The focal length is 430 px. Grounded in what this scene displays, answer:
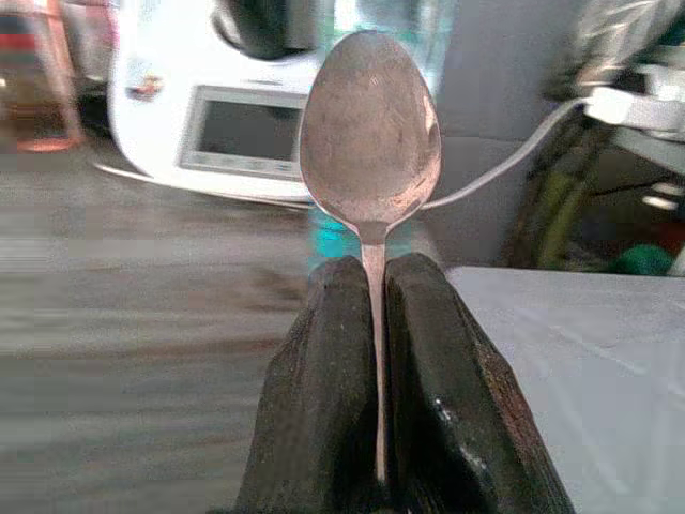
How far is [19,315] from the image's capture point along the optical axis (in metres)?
0.244

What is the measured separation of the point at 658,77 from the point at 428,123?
1.456ft

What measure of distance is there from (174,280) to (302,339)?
24.2cm

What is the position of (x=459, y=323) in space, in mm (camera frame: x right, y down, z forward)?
(19, 11, 69)

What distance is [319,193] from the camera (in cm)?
12.3

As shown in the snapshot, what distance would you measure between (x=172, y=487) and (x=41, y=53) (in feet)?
1.668

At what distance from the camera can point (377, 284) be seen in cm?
10.0

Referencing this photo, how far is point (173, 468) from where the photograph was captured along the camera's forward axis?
0.174 meters

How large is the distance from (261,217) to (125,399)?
207 millimetres

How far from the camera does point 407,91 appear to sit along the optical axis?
0.127 m

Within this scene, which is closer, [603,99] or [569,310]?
[569,310]

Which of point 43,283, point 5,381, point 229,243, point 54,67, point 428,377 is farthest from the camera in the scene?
point 54,67

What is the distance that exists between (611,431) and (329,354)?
0.681 ft

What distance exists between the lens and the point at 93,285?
27.3 cm

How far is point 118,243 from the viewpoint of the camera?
0.323 metres

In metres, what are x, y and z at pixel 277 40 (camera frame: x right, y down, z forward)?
(-0.060, -0.192, 0.389)

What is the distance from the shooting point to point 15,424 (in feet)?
0.605

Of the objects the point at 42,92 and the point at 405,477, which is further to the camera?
the point at 42,92

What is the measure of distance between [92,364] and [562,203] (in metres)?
0.559

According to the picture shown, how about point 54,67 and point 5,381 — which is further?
point 54,67

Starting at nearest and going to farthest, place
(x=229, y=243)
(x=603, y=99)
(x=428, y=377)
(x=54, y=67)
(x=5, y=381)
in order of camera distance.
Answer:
(x=428, y=377) → (x=5, y=381) → (x=229, y=243) → (x=603, y=99) → (x=54, y=67)

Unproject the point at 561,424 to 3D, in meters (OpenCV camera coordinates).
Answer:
(0.105, 0.083, 0.208)

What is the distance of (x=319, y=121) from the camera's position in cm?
12.4
